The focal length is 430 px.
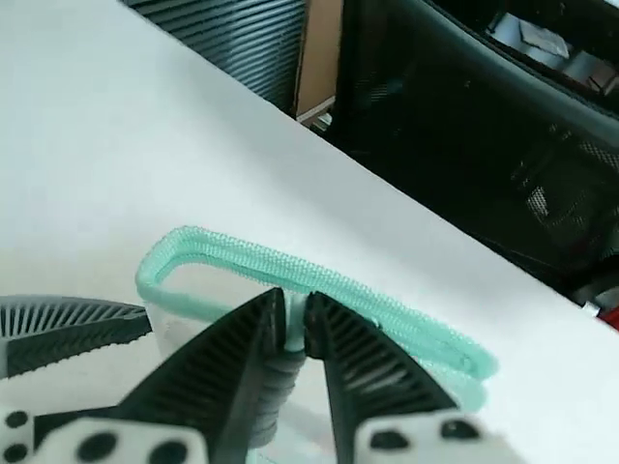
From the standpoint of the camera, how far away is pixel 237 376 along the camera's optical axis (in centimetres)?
9.4

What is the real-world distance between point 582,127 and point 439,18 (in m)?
0.150

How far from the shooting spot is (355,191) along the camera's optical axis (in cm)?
49.4

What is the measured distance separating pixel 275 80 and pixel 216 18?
0.865 ft

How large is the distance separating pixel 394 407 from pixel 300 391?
27.2 cm

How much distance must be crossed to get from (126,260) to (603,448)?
0.437 m

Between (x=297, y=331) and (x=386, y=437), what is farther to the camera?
(x=297, y=331)

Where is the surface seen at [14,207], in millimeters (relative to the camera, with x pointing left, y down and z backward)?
(269, -22, -385)

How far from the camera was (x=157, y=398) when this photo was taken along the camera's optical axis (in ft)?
0.280

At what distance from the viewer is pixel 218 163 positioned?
0.474 metres

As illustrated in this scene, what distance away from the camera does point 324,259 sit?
0.427 meters

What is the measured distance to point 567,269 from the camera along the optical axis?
1.784 ft

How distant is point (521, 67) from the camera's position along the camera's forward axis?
1.212 feet

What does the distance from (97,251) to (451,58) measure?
0.359 m

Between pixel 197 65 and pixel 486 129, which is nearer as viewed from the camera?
pixel 486 129

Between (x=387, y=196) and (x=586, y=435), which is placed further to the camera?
(x=387, y=196)

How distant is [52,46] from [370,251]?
45.4 cm

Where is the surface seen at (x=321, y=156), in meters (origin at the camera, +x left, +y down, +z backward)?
(-0.003, -0.091, -0.519)

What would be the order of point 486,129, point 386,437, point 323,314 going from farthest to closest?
point 486,129, point 323,314, point 386,437

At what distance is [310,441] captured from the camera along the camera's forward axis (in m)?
0.320

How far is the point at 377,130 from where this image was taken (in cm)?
61.3

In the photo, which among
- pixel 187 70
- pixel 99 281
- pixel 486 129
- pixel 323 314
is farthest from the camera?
pixel 187 70

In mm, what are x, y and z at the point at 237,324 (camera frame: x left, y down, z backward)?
(21, 24, -114)
